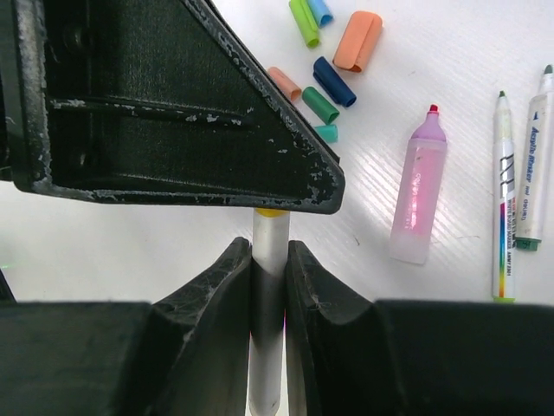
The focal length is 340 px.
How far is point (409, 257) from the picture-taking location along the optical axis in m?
0.216

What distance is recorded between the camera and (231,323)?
0.248ft

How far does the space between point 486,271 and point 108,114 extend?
0.718ft

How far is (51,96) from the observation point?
0.251 feet

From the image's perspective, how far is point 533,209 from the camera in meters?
0.193

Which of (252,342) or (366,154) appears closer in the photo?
(252,342)

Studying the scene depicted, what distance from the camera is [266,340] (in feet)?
0.407

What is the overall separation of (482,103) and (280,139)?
0.609 feet

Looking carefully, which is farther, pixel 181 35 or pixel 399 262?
pixel 399 262

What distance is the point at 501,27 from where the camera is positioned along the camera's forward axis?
0.712 feet

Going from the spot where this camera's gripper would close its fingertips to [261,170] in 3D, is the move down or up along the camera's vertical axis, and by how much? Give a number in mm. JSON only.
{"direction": "up", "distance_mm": 29}

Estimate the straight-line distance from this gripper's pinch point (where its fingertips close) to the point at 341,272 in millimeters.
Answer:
104

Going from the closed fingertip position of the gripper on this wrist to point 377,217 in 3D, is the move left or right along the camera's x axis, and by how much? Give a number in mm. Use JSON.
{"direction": "right", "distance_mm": 73}

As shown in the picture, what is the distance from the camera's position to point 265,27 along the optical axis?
0.279 m

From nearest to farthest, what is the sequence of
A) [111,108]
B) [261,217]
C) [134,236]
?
[111,108] < [261,217] < [134,236]

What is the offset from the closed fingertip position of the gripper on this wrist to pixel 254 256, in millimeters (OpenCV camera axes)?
(-4, -1, -30)

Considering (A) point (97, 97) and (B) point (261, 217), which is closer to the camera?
(A) point (97, 97)

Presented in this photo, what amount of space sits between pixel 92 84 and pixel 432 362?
0.310 feet

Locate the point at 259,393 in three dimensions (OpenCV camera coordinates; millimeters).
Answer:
(-6, 72, 129)

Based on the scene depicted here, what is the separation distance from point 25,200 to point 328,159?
0.388 meters

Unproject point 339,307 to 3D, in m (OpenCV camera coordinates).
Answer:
(0.014, 0.023, 0.075)

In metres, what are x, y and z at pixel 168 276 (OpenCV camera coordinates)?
(-0.090, 0.060, 0.287)

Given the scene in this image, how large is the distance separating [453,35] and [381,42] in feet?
0.153

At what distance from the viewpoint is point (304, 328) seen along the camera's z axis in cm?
6.9

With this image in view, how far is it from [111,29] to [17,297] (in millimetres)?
376

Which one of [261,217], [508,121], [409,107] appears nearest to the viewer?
[261,217]

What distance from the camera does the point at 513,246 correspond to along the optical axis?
0.196 meters
